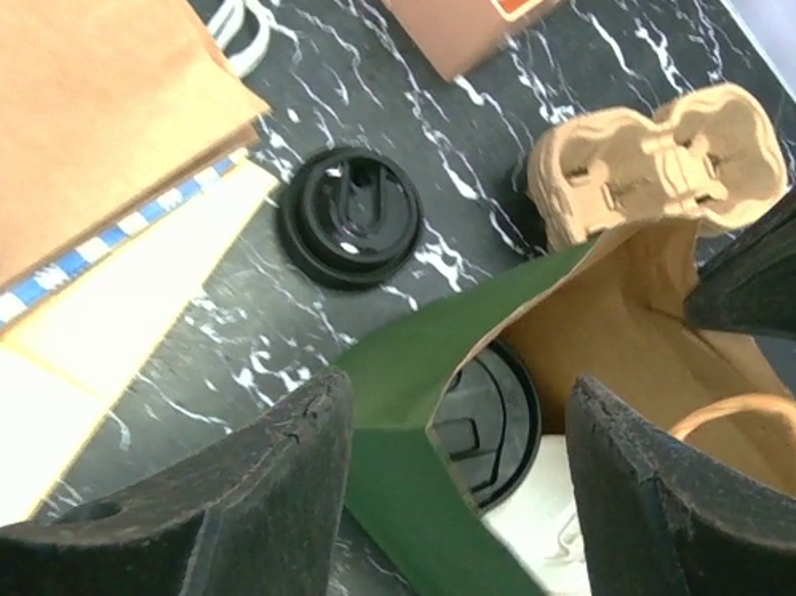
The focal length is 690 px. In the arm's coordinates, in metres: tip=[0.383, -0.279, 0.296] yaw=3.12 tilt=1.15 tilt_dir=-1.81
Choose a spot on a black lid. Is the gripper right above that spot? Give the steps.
Black lid: at (350, 213)
Where the gripper would land: (246, 426)
Error right in the picture ≈ 0.047 m
Error up in the picture ≈ 0.126 m
Picture right, in the arm's axes = (cos(yaw), sin(yaw)) = (cos(3.12), sin(3.12)) = (-1.000, 0.022)
Picture up, in the arm's axes = (-sin(yaw), cos(yaw)) = (-0.022, -1.000)
Move = error right × picture right + error up × picture up = 0.047 × (-1.000, 0.022) + 0.126 × (-0.022, -1.000) = (-0.050, -0.125) m
Goal = tip + move = (0.383, -0.279) + (-0.050, -0.125) = (0.333, -0.404) m
Length of the move = √((-0.050)² + (-0.125)²) = 0.135 m
Lined up (within 0.02 m)? 0.135 ≥ 0.02, so no
